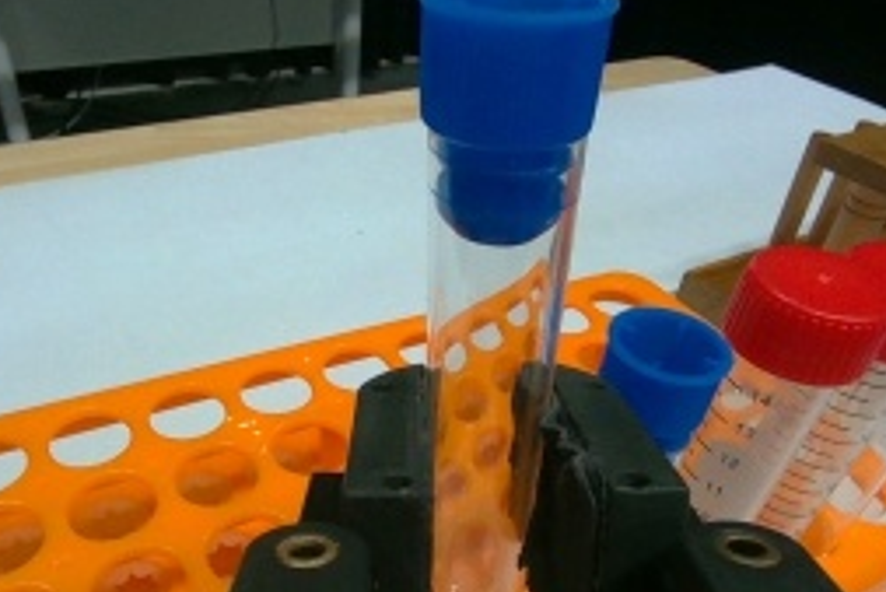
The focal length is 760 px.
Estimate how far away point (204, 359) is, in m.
0.276
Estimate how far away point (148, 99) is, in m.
2.032
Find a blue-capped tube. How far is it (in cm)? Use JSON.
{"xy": [516, 40], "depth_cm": 5.9}
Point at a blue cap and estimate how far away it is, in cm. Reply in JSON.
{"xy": [670, 359], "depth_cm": 8.9}
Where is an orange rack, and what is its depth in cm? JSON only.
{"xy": [50, 523], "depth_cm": 15.6}
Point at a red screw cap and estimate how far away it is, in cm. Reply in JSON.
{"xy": [810, 317], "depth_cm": 9.9}
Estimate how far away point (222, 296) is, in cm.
30.8
